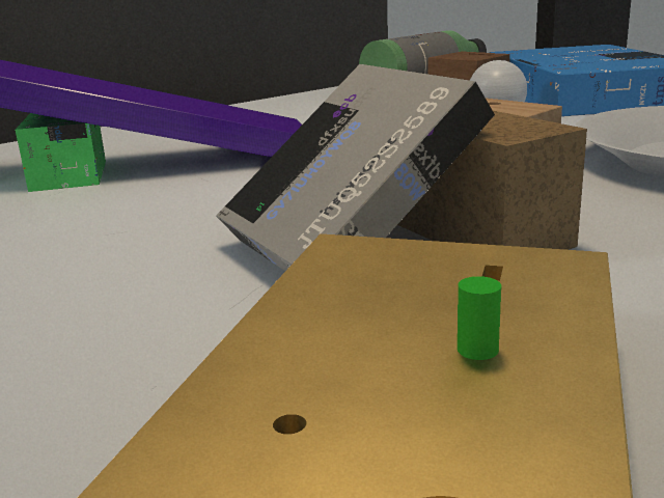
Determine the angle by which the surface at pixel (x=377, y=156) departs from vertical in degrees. 54
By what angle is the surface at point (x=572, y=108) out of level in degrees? 90
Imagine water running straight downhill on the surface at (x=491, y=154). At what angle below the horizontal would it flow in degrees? 90
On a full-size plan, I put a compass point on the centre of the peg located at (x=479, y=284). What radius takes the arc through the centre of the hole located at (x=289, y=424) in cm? 5.8
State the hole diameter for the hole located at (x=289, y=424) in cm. 0.8
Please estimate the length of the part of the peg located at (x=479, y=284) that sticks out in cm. 1.9
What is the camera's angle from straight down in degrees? 69
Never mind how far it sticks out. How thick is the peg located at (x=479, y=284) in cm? 1.1
